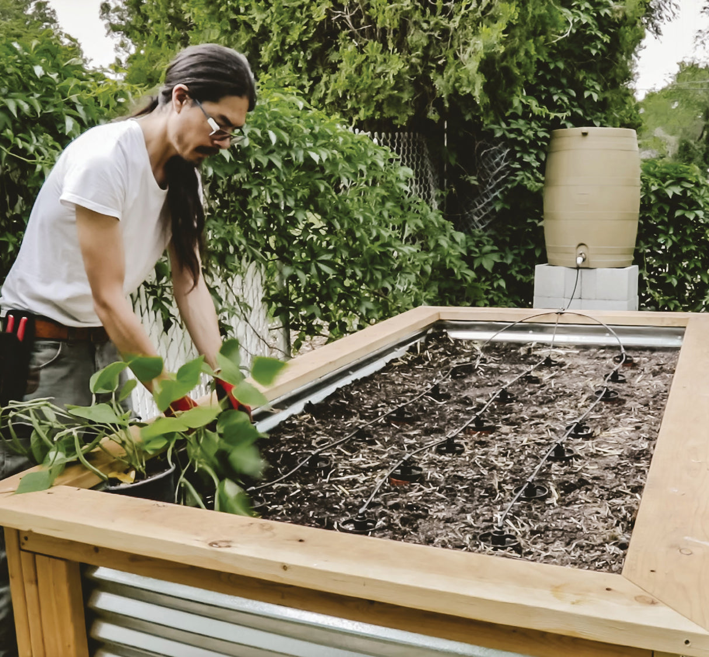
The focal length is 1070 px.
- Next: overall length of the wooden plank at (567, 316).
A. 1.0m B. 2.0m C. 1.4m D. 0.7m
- A
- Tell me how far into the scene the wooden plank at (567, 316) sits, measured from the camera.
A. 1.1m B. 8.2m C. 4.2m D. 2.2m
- C
